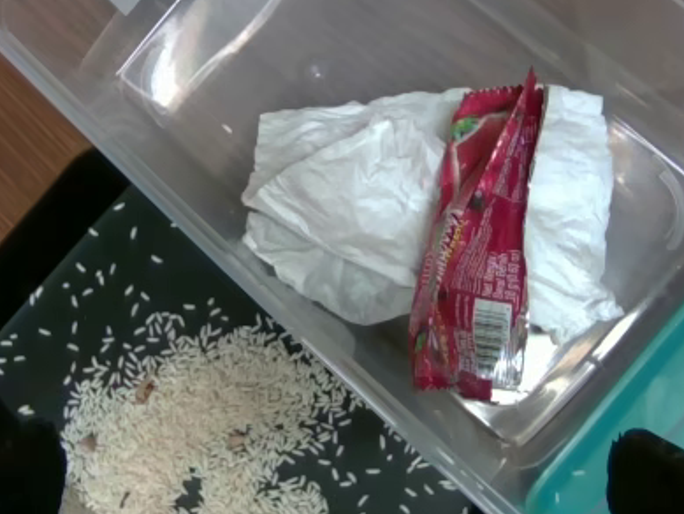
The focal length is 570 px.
- viewer distance to the point at <159, 108> (inches): 12.2
- viewer distance to the point at <489, 414> (inches): 11.0
- viewer distance to the point at <683, 310> (inches): 10.5
- viewer distance to the point at <275, 212> (inches): 9.1
- viewer distance to the point at <234, 326> (inches): 11.9
- viewer distance to the point at <639, 484> (inches): 3.4
